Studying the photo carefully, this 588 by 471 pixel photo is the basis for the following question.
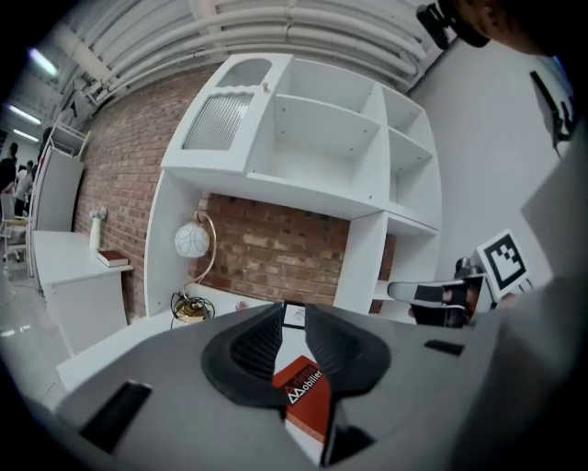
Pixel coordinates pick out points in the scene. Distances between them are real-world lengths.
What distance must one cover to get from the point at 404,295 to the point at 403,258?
0.527 metres

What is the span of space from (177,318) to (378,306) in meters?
0.898

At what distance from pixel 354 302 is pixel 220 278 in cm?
60.6

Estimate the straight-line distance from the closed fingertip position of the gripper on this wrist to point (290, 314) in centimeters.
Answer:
51.9

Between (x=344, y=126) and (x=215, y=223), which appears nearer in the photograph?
(x=344, y=126)

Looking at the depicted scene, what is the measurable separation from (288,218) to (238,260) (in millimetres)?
315

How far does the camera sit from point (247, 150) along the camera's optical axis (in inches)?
12.71

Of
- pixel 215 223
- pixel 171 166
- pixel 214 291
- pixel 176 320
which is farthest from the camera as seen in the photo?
pixel 215 223

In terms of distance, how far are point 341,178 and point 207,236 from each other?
0.633 meters

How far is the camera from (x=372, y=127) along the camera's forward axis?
1.294 feet

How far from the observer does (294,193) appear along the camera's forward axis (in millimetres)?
406

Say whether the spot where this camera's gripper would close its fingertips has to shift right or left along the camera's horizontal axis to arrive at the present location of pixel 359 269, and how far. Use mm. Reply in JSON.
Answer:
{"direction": "right", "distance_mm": 221}

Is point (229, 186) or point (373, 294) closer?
point (373, 294)

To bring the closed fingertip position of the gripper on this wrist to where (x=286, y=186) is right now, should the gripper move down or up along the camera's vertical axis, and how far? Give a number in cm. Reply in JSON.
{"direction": "up", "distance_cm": 18.6}

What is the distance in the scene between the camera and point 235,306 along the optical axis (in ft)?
1.640

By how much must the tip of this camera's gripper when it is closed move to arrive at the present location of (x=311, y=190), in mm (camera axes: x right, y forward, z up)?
(42, 248, 172)

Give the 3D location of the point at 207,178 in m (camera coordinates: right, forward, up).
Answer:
(-0.279, 0.390, 0.183)

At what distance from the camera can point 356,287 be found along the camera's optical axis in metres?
0.439

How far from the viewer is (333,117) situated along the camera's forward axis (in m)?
0.404

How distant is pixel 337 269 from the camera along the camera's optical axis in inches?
26.06

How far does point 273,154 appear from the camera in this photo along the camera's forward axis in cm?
59.2

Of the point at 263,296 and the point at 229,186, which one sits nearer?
the point at 229,186

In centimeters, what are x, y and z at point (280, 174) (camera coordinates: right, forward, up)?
(-5.6, 59.4, 27.5)

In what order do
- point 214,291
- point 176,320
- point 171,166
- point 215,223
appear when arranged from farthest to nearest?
point 215,223 → point 214,291 → point 176,320 → point 171,166

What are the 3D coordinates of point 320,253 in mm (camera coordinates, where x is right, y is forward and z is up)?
(131, 659, -88)

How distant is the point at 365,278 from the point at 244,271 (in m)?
0.521

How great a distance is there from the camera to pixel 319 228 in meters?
0.662
